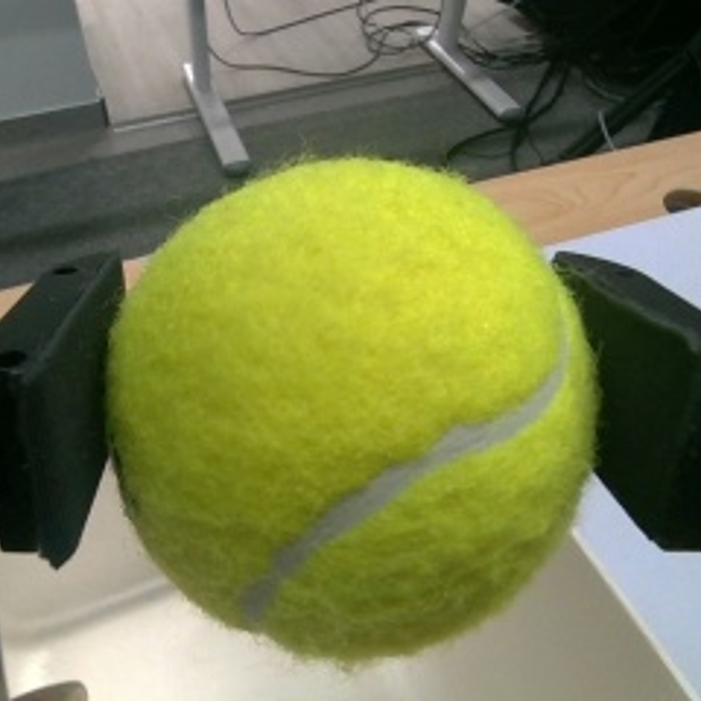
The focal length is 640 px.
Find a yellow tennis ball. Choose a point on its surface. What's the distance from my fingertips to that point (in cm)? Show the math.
Where the fingertips would meet: at (322, 322), depth ≈ 10.8 cm
Yellow tennis ball: at (349, 401), depth ≈ 5.6 cm
Forward = object depth - fingertip depth = 5.6 - 10.8 = -5.2 cm
Right of the fingertips ≈ 0.0 cm
Down from the fingertips ≈ 0.9 cm
Distance = √(forward² + right² + down²) = √((-5.2)² + 0.0² + 0.9²) = 5.3 cm
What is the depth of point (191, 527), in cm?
6.2
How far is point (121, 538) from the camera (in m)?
0.27
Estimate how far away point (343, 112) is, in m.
1.78
